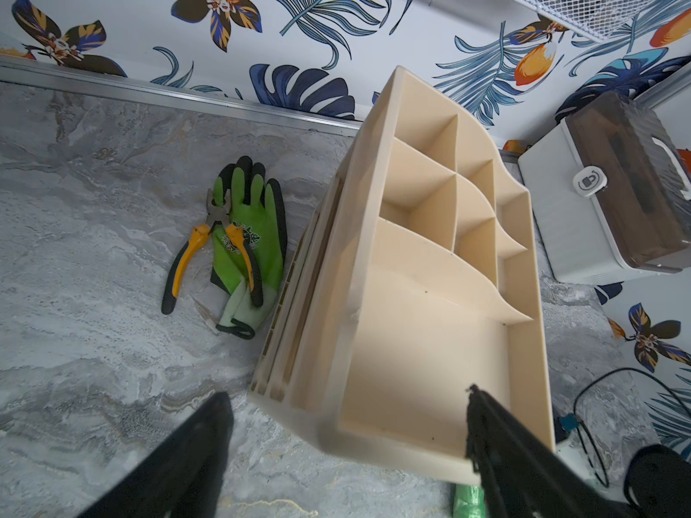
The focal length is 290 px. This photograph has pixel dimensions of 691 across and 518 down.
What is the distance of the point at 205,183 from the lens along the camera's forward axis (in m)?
0.408

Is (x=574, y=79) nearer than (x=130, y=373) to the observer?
No

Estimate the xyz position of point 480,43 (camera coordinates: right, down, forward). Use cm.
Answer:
(22.9, -34.2, 46.8)

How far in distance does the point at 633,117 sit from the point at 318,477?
78.8 cm

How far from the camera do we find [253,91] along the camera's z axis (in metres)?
0.493

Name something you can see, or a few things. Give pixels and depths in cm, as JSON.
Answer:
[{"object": "green glove", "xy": [249, 234], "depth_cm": 39.6}]

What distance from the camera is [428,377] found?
18.3 centimetres

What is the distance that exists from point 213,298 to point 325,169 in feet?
0.858

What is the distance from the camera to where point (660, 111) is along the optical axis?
0.597 metres

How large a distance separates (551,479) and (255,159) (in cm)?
46.6

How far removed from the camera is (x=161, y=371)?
324 mm

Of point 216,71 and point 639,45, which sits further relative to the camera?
point 639,45

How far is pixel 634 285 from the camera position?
2.163 ft

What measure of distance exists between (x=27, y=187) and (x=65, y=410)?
9.19 inches

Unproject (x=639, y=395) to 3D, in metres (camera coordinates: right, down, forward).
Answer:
(0.674, 0.292, 0.660)

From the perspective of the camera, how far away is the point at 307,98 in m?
0.522

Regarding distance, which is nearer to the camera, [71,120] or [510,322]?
[510,322]

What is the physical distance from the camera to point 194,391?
330 mm
